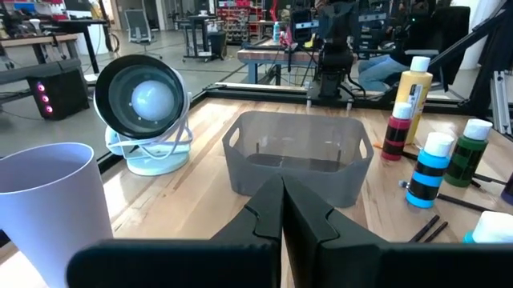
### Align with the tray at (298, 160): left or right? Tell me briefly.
Right, as far as I can tell.

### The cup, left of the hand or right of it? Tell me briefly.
Left for the cup.

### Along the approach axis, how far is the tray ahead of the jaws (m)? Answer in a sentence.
That'd be 0.331 m.

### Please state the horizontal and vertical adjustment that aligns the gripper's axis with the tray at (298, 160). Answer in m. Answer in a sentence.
It's 0.060 m to the right and 0.127 m down in the gripper's frame.

